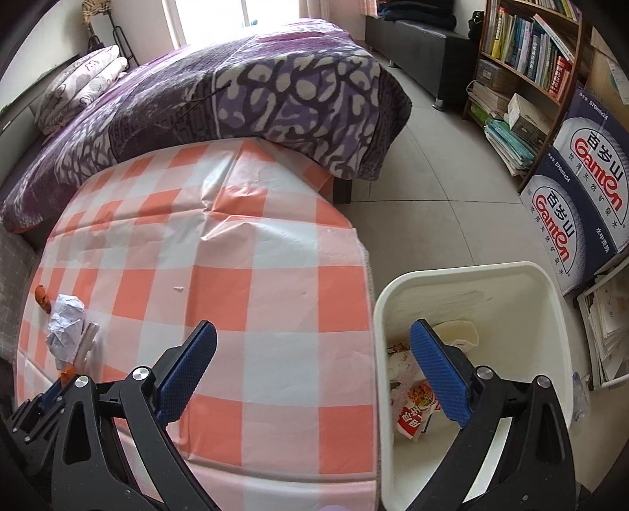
(1) Which has the lower depth value, the white trash bin at pixel <467, 275> or pixel <258, 63>?
Solution: Closer: the white trash bin at pixel <467, 275>
(2) The purple patterned blanket at pixel <256, 90> — depth? Report lengths in cm. A rough figure will do.
Solution: Estimated at 31 centimeters.
(3) Report the depth value at pixel <424, 193>. Report lengths in cm. A rough figure will do.
Solution: Around 59 centimeters.
(4) What's the depth of pixel <324, 138> in this frame? Report lengths in cm. A rough figure will do.
Solution: About 35 centimeters from the camera.
(5) Let me check the distance from the white trash bin at pixel <467, 275> to pixel <326, 303>. Report lengths in cm. A rough figure will do.
Solution: Straight line: 13 centimeters.
